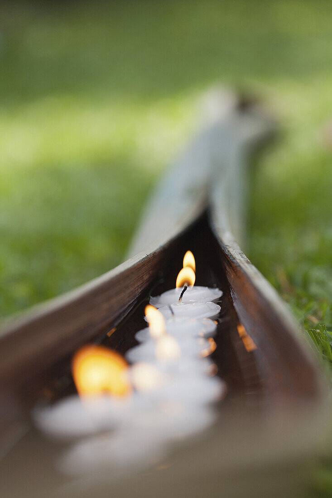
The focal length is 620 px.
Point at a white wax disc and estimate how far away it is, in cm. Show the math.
Location: (111, 453)
Opposite edges: (58, 462), (162, 445)
Size in the image = sqrt((162 - 58)^2 + (462 - 445)^2) = 105 px
Actual size ≈ 4.2 cm
Distance = focal length * actual size / size in the image = 620 * 4.2 / 105 = 24.8 cm
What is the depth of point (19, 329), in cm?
26.8
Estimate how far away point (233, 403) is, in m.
0.268
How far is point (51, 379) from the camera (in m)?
0.287
